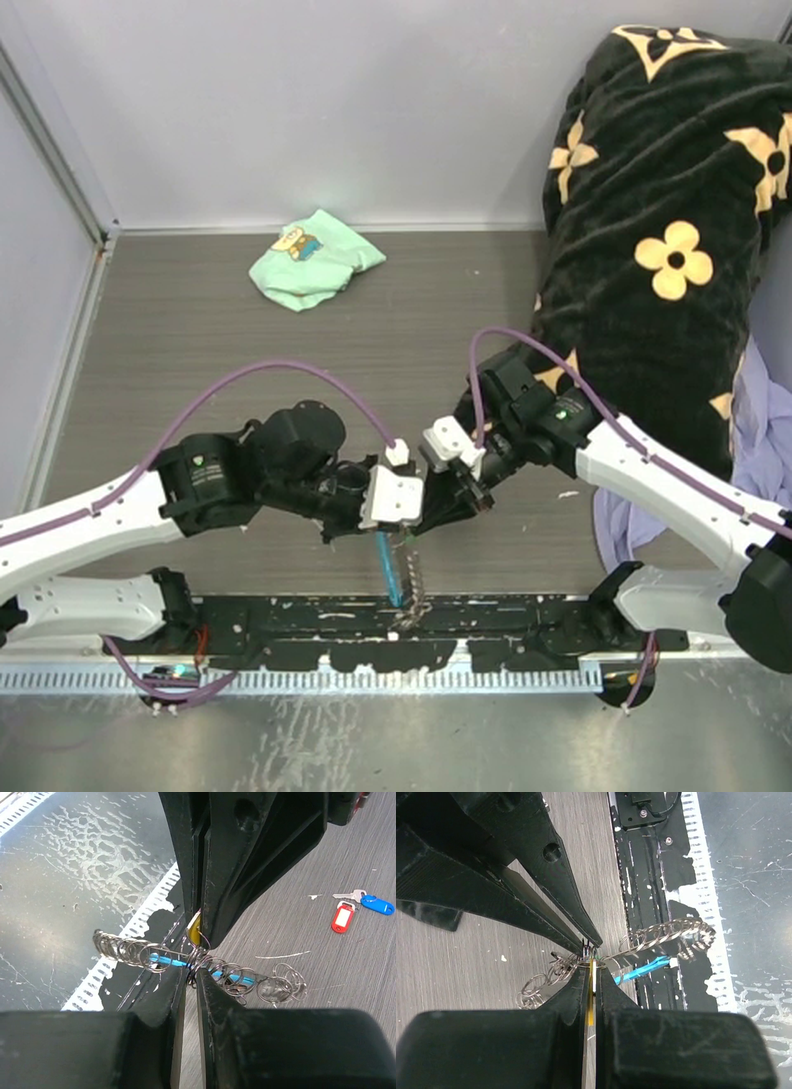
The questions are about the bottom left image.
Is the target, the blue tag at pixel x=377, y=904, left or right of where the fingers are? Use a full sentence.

Horizontally, the blue tag at pixel x=377, y=904 is offset from the gripper to the right.

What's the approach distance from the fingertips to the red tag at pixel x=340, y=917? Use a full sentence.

Looking down the gripper's axis, the fingertips are behind the red tag at pixel x=340, y=917 by 18.1 centimeters.

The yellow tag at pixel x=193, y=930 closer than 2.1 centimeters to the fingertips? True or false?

false

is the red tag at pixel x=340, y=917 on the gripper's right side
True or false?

true

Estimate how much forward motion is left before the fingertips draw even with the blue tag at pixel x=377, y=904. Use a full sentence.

Moving straight along its axis, the tool tip reaches the level of the blue tag at pixel x=377, y=904 after 20.2 centimeters.

